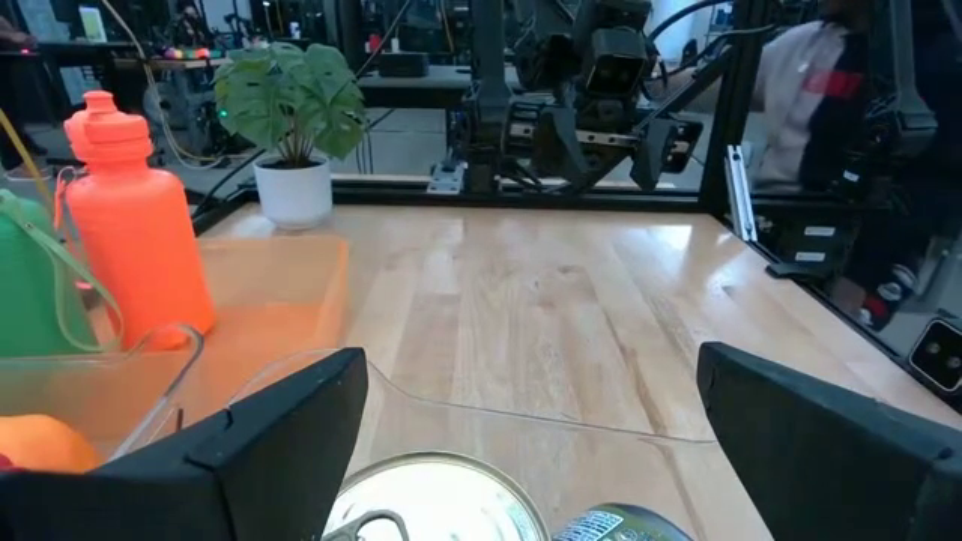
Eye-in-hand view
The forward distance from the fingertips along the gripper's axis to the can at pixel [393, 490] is 0.13 m.
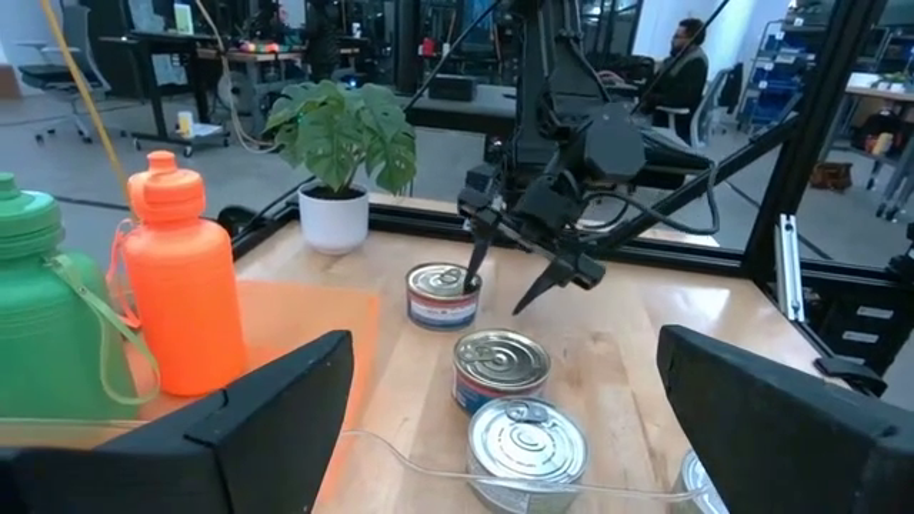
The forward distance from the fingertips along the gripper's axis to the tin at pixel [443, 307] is 0.35 m.
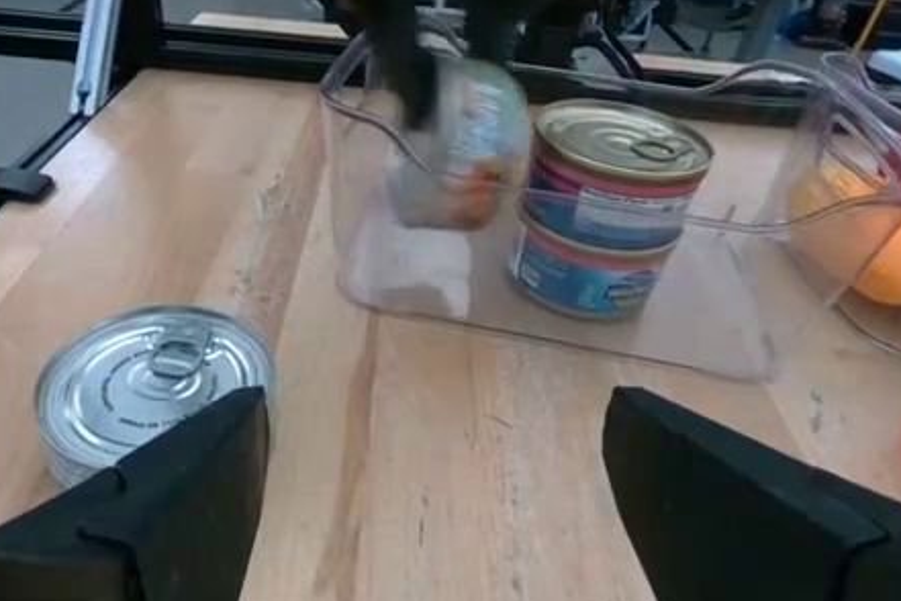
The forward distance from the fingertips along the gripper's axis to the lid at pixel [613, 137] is 0.24 m.
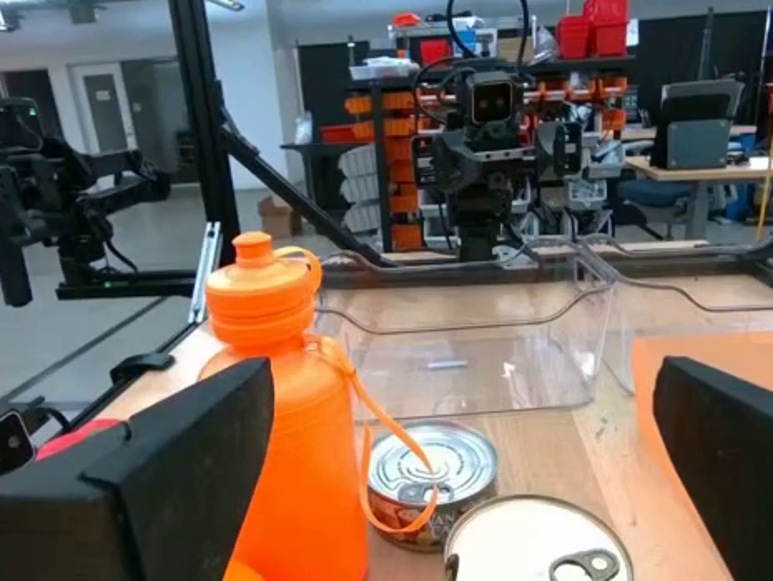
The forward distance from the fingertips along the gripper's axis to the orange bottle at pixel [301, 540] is 0.09 m.
